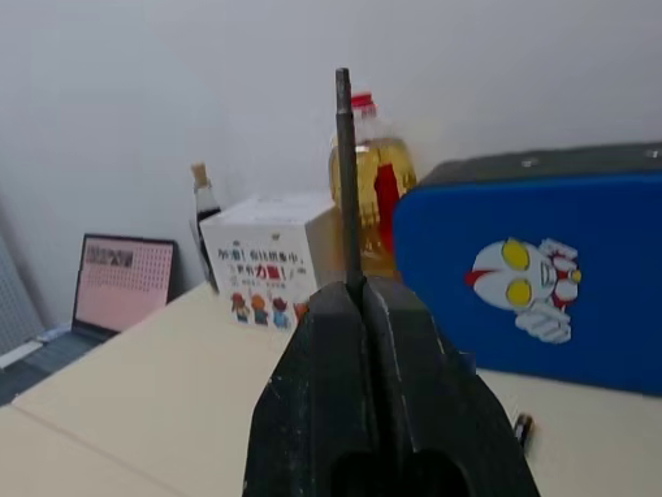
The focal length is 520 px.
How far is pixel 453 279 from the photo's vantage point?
0.496m

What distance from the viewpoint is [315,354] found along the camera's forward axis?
7.0cm

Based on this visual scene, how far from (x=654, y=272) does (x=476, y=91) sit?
267mm

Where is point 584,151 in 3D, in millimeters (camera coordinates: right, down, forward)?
(231, -89, 475)

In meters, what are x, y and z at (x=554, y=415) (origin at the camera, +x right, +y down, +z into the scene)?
(0.191, 0.143, 0.443)

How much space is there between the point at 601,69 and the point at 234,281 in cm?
48.1

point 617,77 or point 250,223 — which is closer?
point 617,77

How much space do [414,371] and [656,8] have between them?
20.79 inches

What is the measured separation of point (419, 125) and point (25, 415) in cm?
59.6

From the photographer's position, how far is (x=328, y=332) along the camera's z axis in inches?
2.96

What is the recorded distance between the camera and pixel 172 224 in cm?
96.0

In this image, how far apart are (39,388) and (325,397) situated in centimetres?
73.0

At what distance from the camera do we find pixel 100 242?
1108 mm

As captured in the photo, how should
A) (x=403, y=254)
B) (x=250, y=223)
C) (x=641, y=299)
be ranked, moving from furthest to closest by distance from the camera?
1. (x=250, y=223)
2. (x=403, y=254)
3. (x=641, y=299)

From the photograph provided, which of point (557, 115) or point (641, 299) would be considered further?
point (557, 115)

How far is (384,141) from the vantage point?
22.62 inches

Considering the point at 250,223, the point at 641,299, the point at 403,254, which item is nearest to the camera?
the point at 641,299

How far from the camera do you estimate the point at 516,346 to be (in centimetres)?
48.5

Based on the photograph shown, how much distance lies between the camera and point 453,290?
500mm

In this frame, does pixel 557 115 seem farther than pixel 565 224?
Yes

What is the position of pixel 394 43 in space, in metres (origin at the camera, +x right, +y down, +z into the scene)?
(0.074, -0.239, 0.595)

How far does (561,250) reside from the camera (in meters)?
0.434

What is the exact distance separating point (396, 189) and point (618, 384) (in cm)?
27.7
